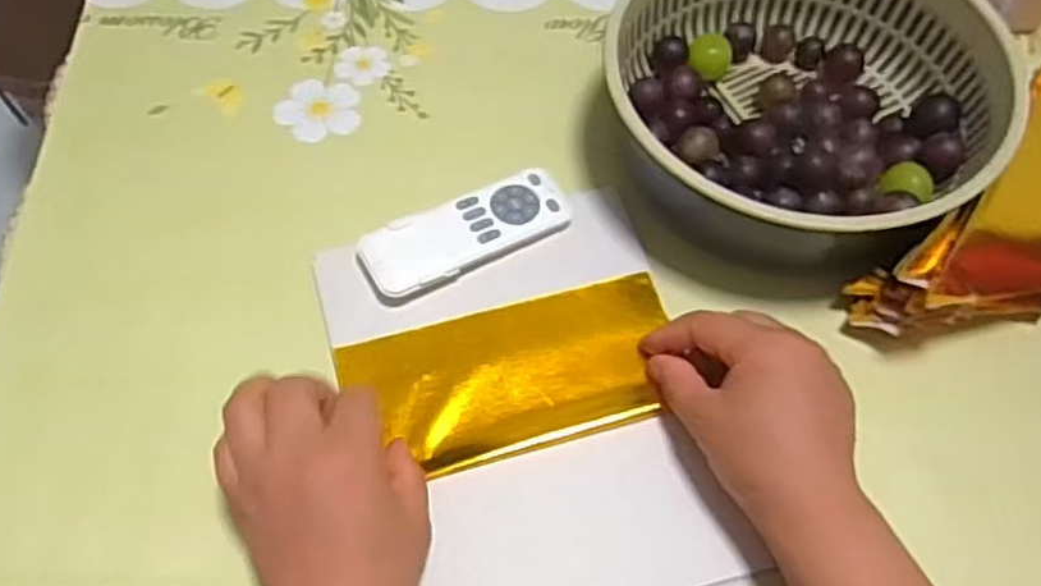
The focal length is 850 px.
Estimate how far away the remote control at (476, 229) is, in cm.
50.2
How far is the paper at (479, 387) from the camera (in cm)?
47.0
